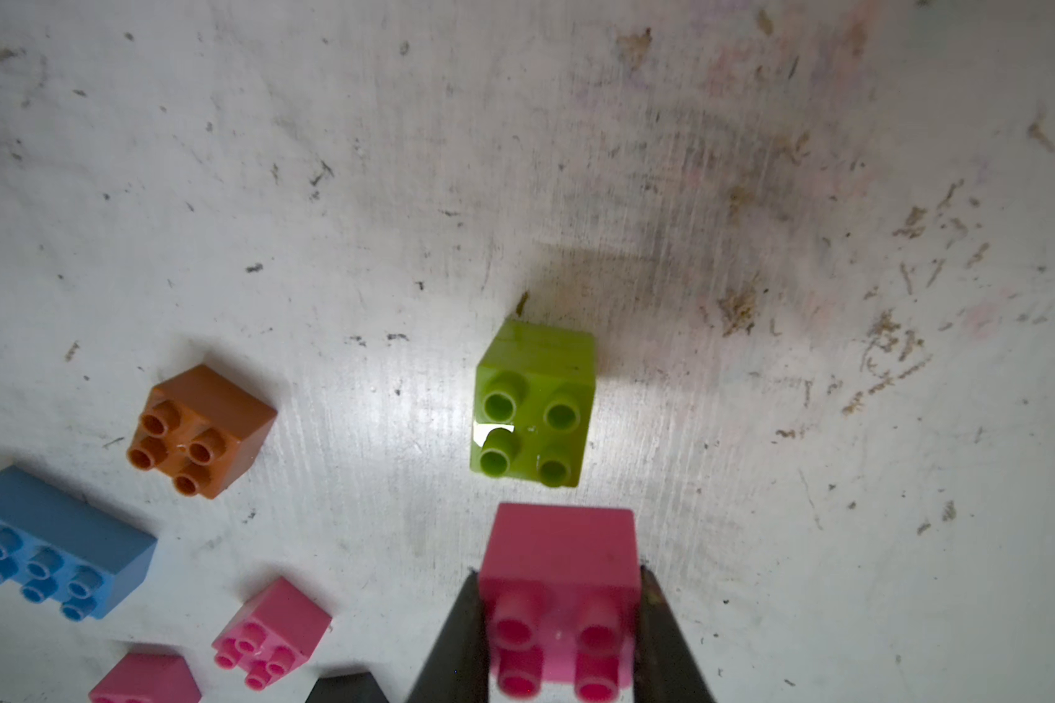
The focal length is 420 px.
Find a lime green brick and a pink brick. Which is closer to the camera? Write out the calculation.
Lime green brick: at (536, 399), depth ≈ 11.3 cm
Pink brick: at (561, 545), depth ≈ 9.2 cm
Depths: 9.2 < 11.3
Closer to the camera: pink brick
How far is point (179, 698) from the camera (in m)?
0.212
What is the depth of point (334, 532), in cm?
17.9
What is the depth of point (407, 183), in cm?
13.1
